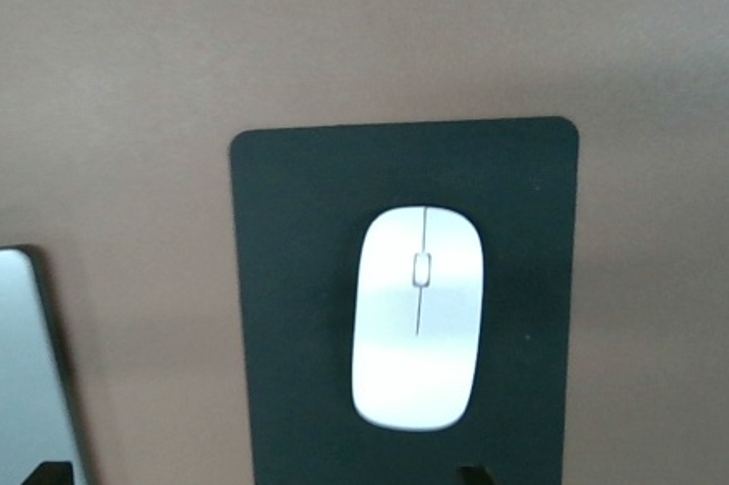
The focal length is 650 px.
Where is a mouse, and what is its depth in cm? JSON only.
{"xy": [419, 304], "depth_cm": 29.1}
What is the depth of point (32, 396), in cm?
34.7
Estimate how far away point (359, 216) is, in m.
0.315
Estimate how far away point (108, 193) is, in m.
0.327
